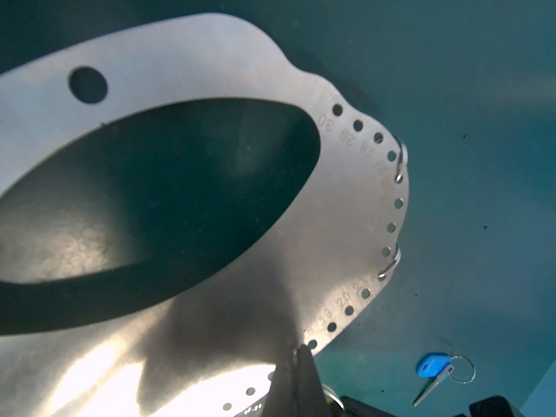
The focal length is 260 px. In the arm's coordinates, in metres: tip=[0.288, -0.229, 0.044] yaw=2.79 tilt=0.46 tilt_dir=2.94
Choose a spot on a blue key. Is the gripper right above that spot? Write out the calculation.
Blue key: at (436, 368)
Going straight down, the gripper lands at: (271, 327)
Offset right in the picture ≈ 0.166 m
Offset up in the picture ≈ -0.131 m
Picture right, in the arm's axes = (cos(yaw), sin(yaw)) = (cos(2.79), sin(2.79)) = (-0.939, 0.344)
Picture up, in the arm's axes = (-sin(yaw), cos(yaw)) = (-0.344, -0.939)
Move = offset right · picture right + offset up · picture up = 0.166 · (-0.939, 0.344) + (-0.131) · (-0.344, -0.939) = (-0.111, 0.180) m
New position = tip + move = (0.288, -0.229) + (-0.111, 0.180) = (0.177, -0.049) m
Length of the move = √((-0.111)² + 0.180²) = 0.211 m
Lined up (within 0.02 m)? 0.211 ≥ 0.02, so no
